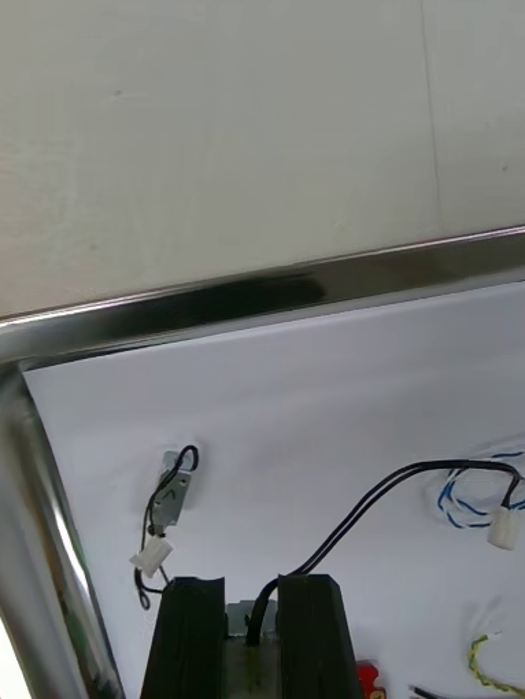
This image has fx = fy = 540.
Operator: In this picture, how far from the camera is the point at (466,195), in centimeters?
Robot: approx. 17.1 cm
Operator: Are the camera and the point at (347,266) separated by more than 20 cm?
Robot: nope
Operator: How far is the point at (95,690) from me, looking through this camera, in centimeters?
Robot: approx. 20.4 cm
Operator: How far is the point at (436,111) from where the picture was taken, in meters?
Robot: approx. 0.163 m
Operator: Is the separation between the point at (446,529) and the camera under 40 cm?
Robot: yep
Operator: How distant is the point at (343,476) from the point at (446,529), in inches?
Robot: approx. 1.9 in
